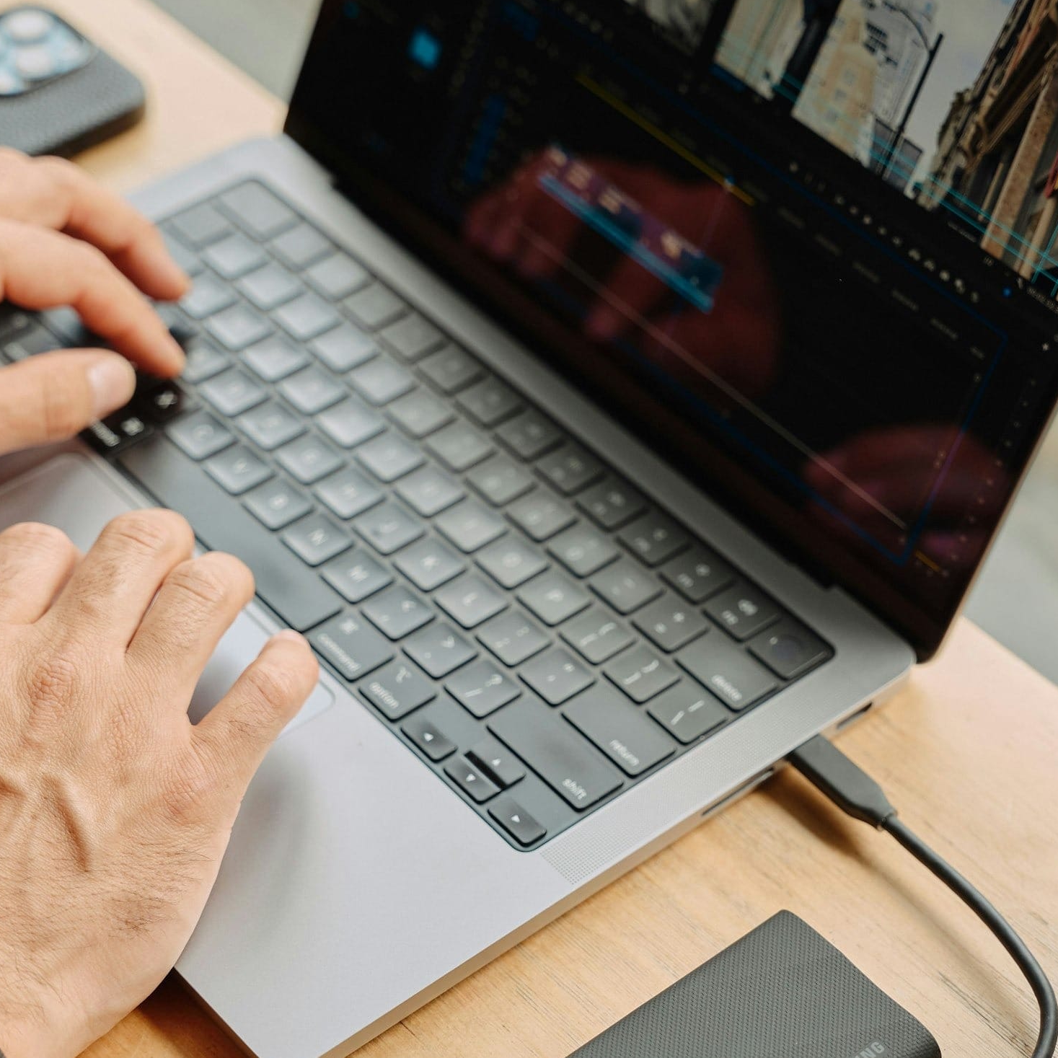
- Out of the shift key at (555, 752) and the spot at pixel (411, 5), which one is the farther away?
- the spot at pixel (411, 5)
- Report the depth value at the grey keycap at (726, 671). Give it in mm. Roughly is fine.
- 636 millimetres
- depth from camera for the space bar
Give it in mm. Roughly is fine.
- 653 millimetres
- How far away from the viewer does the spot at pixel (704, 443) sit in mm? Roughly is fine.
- 685 millimetres
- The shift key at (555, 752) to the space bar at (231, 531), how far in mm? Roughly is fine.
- 109 millimetres
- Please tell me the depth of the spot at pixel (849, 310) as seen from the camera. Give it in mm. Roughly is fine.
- 647 millimetres
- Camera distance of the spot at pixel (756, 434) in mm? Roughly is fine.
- 674 millimetres
